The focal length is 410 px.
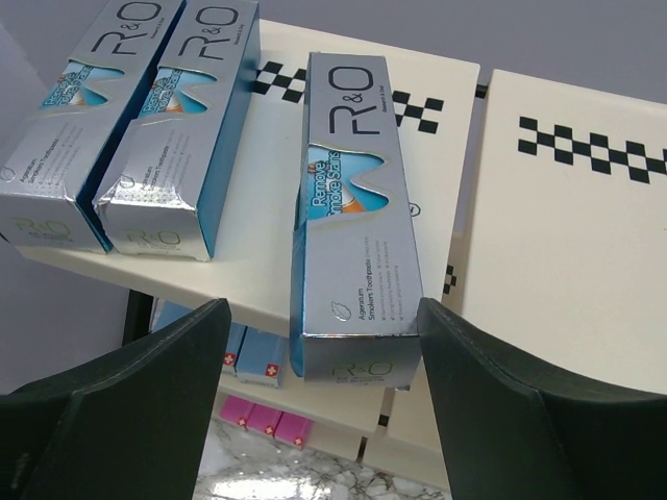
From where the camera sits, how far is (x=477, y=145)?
0.891 ft

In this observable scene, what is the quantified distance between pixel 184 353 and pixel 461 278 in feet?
0.484

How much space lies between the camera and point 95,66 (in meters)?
0.226

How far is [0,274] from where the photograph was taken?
382 mm

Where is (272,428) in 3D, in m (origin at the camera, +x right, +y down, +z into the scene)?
(-0.080, 0.219, 0.513)

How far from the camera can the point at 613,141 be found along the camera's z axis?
276mm

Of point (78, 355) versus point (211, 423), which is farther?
point (211, 423)

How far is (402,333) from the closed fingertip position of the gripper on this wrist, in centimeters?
3.2

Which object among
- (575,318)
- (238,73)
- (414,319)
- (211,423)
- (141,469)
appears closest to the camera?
(141,469)

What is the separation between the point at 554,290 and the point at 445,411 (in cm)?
13.1

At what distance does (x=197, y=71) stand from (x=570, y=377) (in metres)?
0.233

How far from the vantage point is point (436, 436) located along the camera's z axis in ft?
1.168

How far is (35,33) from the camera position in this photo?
399 mm

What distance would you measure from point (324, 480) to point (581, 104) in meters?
0.514

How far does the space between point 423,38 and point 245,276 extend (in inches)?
13.79

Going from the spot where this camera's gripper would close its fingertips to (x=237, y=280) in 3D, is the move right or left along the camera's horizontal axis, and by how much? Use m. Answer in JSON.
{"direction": "left", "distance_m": 0.043}

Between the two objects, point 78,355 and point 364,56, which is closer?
point 364,56

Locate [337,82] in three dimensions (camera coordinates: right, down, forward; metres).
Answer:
(0.001, -0.101, 0.238)

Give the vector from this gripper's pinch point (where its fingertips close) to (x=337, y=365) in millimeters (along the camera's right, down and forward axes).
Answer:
(7, 24, 10)

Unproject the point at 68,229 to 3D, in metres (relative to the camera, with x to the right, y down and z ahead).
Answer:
(-0.126, -0.012, 0.189)

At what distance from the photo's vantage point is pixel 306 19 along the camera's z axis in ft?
1.388

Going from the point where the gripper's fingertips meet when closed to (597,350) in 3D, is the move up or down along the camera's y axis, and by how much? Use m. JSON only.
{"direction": "down", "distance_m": 0.027}

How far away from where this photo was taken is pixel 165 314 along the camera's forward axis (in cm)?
37.2

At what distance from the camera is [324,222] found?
0.580 ft

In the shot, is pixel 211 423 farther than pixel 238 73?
Yes

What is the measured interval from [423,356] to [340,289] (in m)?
0.040

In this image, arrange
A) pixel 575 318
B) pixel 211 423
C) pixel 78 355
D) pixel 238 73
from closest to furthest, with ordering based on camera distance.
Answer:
pixel 575 318, pixel 238 73, pixel 78 355, pixel 211 423
